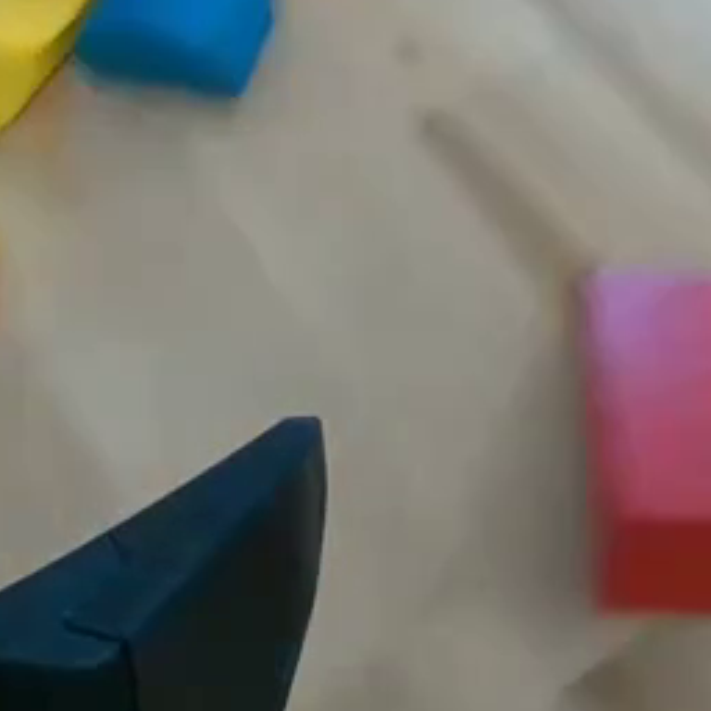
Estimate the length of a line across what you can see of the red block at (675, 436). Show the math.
Actual size ≈ 6.3 cm
Edges: (664, 271), (688, 612)
Size in the image = √((688 - 664)² + (612 - 271)²) = 342 px
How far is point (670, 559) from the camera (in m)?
0.144
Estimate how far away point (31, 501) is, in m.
0.162
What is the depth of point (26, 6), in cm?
20.0
